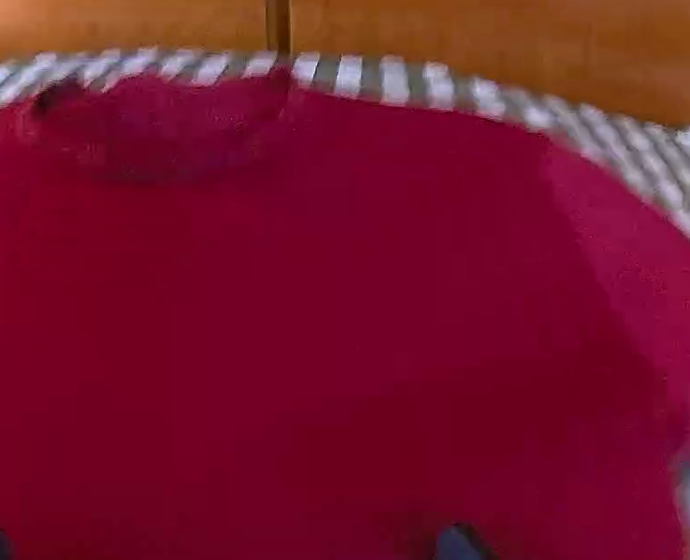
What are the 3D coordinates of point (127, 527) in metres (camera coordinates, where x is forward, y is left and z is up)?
(0.126, 0.055, -0.064)

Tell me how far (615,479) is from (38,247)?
0.223 m

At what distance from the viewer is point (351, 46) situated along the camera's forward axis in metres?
0.458

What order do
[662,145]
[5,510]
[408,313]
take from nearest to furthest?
[5,510], [408,313], [662,145]

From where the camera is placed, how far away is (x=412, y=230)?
0.222 meters

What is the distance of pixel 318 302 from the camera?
19.0cm

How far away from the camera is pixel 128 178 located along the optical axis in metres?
0.227

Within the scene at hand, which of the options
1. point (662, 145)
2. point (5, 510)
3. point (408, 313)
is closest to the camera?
point (5, 510)

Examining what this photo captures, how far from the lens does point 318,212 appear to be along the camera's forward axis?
0.734ft

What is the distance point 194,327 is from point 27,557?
9.0 cm

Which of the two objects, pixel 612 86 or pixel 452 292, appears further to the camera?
pixel 612 86

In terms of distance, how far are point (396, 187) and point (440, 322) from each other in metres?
0.075

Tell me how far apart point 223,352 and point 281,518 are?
58mm

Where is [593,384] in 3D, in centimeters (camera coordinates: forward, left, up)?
(17.8, -8.8, -3.2)

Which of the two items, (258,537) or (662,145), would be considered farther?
(662,145)

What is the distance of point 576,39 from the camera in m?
0.438

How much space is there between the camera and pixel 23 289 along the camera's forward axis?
180 millimetres

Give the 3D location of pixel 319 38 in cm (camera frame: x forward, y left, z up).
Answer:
(45.3, 1.3, 21.1)

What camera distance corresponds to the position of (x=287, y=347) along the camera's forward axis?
0.175 meters

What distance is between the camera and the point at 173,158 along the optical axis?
0.235 m

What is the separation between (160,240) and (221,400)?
75mm

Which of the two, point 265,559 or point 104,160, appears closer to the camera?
point 265,559

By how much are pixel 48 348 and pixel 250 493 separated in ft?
0.279
